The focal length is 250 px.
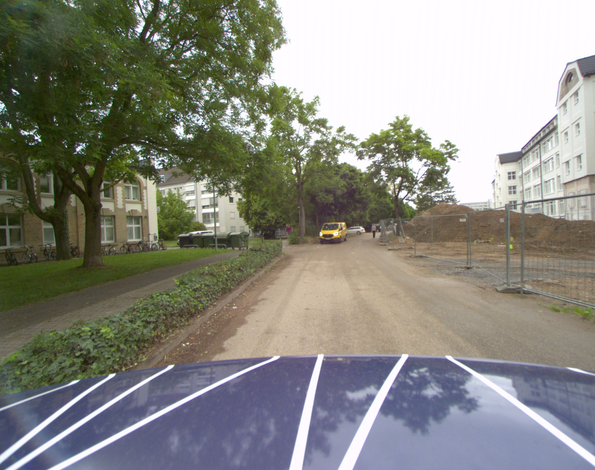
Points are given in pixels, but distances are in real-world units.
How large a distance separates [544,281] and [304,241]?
17.9 meters

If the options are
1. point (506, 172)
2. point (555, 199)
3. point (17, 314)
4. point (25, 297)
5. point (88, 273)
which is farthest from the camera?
point (506, 172)

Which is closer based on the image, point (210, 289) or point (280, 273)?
point (210, 289)

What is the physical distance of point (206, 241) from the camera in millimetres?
21570

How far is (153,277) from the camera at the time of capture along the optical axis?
9263 millimetres

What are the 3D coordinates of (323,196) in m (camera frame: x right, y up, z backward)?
(2.45, 3.47, -22.47)

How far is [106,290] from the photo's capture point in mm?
7522

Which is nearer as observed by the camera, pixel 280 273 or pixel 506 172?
pixel 280 273

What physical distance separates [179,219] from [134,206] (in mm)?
16964

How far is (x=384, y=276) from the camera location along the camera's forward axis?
8199 millimetres

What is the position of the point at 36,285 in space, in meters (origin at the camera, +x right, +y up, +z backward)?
(-7.80, -1.52, -8.37)

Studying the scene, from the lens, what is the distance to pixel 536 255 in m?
10.1

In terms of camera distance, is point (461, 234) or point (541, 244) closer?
point (541, 244)

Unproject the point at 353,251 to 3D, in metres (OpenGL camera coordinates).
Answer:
(3.94, -1.10, -16.87)

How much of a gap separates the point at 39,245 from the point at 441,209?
4081 cm

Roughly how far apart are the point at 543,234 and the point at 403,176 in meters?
9.92

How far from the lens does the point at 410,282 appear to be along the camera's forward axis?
23.6ft

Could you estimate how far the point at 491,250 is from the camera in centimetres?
1265

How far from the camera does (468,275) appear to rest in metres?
7.82

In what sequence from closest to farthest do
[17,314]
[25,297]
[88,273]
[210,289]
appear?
[210,289] < [17,314] < [25,297] < [88,273]

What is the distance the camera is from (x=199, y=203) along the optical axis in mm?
54684

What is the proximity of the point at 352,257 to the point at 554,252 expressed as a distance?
942 centimetres

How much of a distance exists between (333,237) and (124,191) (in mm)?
18693
